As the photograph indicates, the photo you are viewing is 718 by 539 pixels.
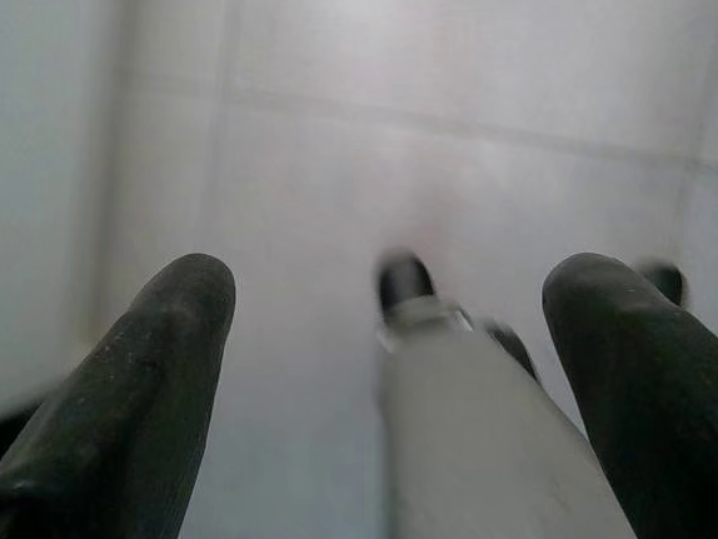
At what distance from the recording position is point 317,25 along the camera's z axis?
59.9 cm

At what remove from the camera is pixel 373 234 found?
0.620 meters

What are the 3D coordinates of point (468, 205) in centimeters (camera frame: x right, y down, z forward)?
(13.2, -7.7, 61.4)

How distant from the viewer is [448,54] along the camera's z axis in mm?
597

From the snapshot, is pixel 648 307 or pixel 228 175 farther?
pixel 228 175

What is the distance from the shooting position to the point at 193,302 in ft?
0.275

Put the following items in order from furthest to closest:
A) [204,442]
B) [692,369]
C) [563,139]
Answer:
[563,139] > [204,442] > [692,369]

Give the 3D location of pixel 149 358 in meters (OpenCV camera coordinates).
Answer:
(-0.027, 0.012, 0.067)

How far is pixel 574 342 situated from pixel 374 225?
53.3 centimetres

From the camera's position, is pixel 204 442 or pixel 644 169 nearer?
pixel 204 442

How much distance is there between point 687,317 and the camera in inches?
2.96

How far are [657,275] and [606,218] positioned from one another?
94 mm

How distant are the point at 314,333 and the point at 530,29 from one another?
44.6cm

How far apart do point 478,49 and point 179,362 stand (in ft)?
2.017

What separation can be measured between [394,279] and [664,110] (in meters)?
0.377

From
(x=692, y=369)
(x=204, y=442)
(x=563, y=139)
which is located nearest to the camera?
(x=692, y=369)

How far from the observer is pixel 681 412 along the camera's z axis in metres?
0.064

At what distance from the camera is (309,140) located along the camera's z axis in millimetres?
612

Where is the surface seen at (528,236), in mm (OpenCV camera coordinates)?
(205, -39, 615)

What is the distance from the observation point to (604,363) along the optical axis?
0.081 m

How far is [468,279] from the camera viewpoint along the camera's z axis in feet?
2.038

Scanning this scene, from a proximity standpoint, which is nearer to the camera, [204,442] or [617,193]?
[204,442]

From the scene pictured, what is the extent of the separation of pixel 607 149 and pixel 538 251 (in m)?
0.146
